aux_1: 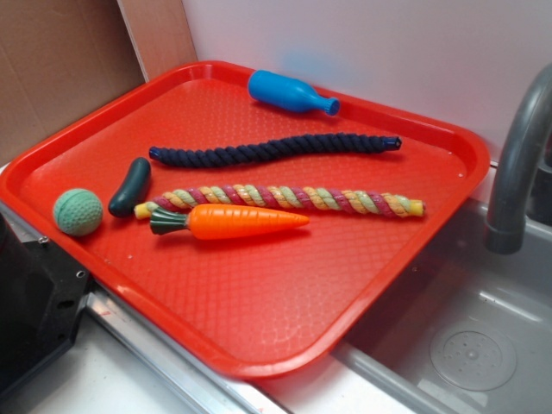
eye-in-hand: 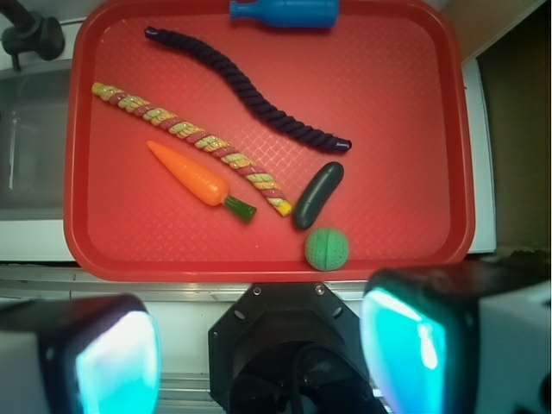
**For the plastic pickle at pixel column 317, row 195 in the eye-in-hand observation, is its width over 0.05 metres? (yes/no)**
No.

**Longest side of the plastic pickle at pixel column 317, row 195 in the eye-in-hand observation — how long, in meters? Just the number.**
0.071

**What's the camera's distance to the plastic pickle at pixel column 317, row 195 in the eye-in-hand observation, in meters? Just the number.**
0.263

